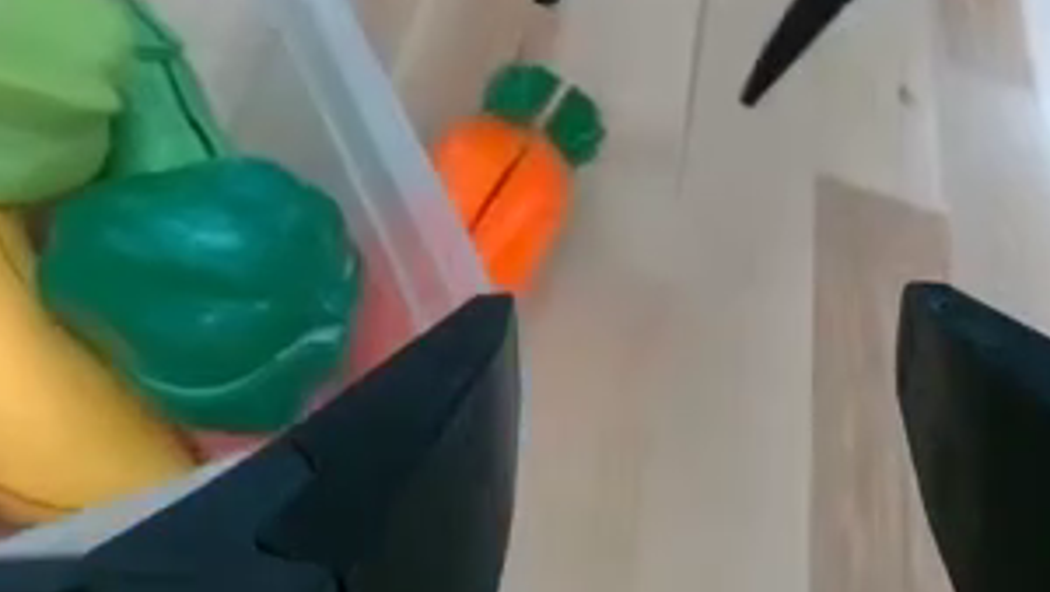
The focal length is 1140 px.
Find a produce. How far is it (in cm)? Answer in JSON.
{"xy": [204, 271], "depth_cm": 19.3}
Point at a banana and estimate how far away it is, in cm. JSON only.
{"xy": [15, 411], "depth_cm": 19.9}
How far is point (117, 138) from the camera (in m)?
0.236
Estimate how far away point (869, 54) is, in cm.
39.7
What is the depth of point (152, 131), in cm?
24.1
